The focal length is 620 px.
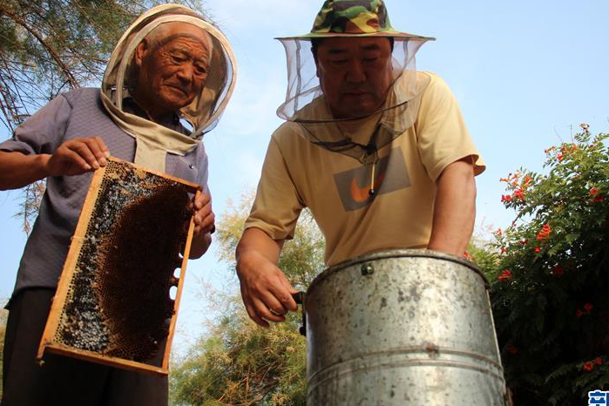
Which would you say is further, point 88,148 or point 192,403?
point 192,403

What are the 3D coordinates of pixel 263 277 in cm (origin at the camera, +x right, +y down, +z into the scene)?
(-12, 22, 186)

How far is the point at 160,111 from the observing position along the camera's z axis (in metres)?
2.46

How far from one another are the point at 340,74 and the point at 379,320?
0.99 m

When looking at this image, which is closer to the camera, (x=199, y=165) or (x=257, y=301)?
(x=257, y=301)

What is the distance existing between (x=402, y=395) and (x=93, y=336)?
978 millimetres

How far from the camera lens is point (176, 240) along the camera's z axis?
2172 mm

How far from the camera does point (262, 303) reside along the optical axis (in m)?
1.83

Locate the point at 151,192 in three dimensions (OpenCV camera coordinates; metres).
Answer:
(-0.53, -0.03, 2.18)

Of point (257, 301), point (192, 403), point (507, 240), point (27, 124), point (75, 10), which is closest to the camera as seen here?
point (257, 301)

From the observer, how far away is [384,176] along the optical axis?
6.94 ft

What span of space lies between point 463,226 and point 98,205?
1.16m

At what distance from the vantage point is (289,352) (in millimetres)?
9639

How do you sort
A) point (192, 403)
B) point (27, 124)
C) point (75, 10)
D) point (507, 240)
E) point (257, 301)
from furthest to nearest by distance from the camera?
point (192, 403) → point (507, 240) → point (75, 10) → point (27, 124) → point (257, 301)

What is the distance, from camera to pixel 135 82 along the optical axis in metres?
2.54

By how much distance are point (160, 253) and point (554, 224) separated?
152 inches

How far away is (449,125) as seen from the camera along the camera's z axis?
2038 millimetres

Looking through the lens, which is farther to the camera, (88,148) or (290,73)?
(290,73)

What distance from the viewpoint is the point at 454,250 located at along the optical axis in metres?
1.71

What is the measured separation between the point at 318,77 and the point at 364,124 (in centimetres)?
29

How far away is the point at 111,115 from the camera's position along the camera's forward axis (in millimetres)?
2333

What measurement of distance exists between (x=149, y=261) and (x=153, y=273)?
43 millimetres

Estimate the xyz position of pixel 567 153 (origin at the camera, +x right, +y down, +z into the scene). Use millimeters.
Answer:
(2329, -436, 5400)
